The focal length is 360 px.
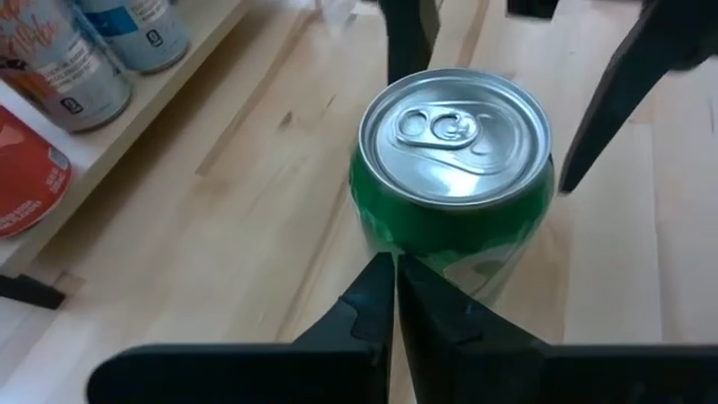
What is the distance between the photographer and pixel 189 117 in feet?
1.020

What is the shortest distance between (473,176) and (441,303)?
0.039 metres

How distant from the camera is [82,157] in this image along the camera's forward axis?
235mm

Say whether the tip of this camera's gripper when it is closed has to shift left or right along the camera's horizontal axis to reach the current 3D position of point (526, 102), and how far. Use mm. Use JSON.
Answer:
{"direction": "right", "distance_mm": 38}

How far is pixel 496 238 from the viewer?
0.321ft

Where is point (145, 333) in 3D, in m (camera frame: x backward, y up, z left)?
(-0.213, -0.076, 0.128)

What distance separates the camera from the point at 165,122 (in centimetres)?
31.1

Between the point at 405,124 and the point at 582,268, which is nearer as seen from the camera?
the point at 405,124

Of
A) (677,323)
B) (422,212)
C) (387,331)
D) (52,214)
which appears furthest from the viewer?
(52,214)

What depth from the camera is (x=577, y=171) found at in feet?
0.439

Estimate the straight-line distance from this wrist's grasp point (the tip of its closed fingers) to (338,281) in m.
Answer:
0.112

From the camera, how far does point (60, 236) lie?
10.26 inches

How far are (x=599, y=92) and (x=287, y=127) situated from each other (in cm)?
21.5

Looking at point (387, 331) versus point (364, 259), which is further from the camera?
point (364, 259)

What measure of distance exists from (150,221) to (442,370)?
254 millimetres

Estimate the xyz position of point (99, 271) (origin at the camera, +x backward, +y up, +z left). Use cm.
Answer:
(-24.1, -4.4, 17.6)

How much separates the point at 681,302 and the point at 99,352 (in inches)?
12.62

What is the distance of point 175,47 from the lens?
274 mm

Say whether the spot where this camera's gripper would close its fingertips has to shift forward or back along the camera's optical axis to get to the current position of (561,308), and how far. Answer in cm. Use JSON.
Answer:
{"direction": "forward", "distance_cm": 8.1}

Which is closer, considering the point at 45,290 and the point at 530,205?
the point at 530,205

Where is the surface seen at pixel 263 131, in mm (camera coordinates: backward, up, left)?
(-290, 59, 79)

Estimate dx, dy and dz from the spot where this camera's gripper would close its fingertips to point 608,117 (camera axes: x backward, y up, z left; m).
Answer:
(-0.018, 0.050, -0.077)

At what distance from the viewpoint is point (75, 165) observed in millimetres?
232

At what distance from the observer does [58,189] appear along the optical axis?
0.208 metres

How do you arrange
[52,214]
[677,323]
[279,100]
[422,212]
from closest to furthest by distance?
[422,212] < [677,323] < [52,214] < [279,100]

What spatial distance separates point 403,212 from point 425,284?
0.076ft
